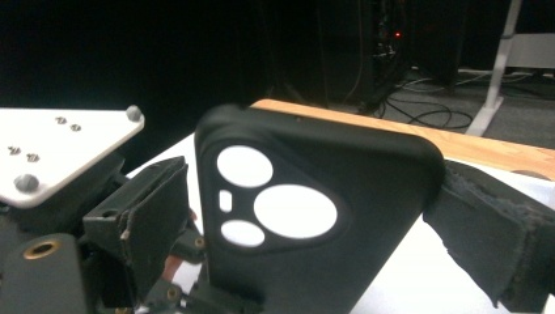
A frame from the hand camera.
[request] Give me the depth of the surface at x=198, y=105.
[reply] 1.36 meters
[request] Give me the depth of the surface at x=390, y=71.
[reply] 1.82 meters
[request] Give me the depth of the surface at x=378, y=173.
[reply] 0.08 meters
[request] Give me the depth of the surface at x=276, y=97.
[reply] 1.68 meters
[request] Give me the depth of the surface at x=220, y=98.
[reply] 1.46 meters
